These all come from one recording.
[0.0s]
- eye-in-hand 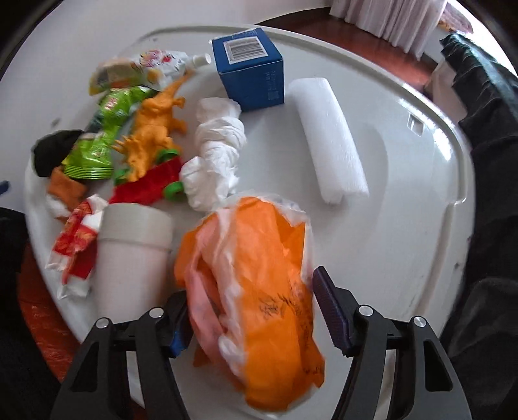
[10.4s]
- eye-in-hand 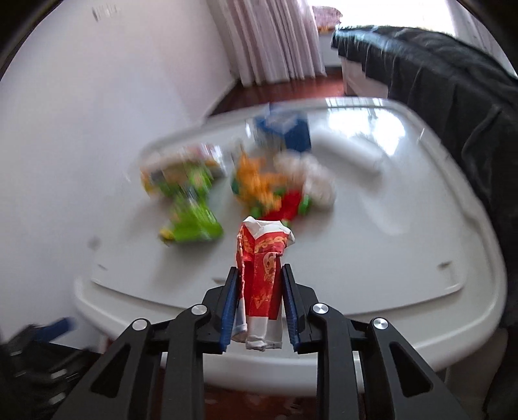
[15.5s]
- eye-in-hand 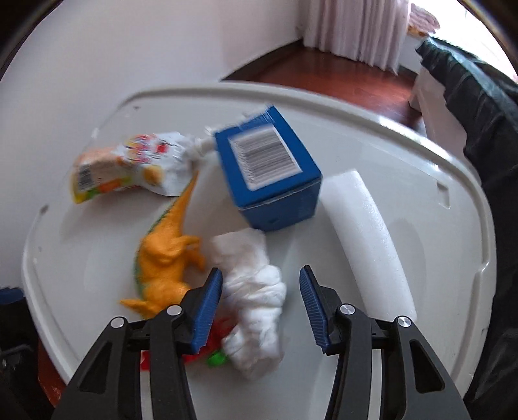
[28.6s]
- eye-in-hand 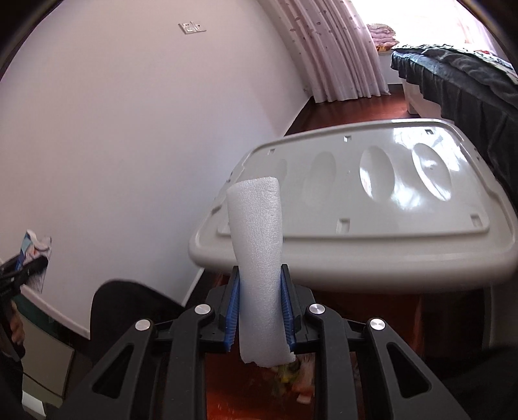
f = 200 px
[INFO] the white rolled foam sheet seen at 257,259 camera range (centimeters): 10.7
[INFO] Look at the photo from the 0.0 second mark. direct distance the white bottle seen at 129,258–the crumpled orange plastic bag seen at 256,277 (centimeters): 6.2
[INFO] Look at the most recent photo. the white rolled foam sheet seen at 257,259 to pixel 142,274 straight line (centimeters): 58.7
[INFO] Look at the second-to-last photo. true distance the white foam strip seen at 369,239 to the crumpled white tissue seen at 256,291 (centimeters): 7.8
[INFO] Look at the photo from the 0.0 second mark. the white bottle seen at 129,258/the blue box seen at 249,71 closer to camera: white bottle
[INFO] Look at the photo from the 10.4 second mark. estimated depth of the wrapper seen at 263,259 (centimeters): 10.8
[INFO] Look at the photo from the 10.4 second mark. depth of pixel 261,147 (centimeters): 29.5
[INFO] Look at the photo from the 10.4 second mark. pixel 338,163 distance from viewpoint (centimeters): 23.7
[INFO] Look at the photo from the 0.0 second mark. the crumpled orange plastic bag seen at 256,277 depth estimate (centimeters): 7.6
